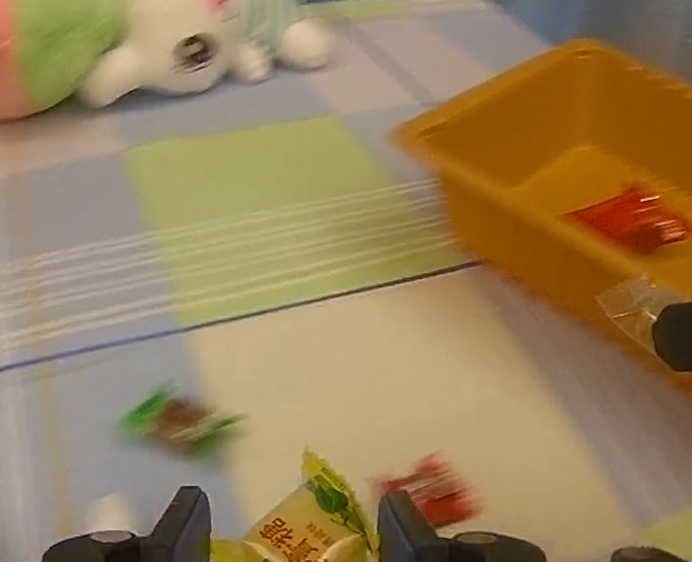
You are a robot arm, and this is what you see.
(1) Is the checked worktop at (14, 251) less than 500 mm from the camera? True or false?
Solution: true
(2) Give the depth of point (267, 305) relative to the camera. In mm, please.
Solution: 367
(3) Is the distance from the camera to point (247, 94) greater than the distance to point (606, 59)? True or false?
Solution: true
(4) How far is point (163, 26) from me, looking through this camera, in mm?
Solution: 491
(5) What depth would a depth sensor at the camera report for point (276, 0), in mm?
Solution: 551
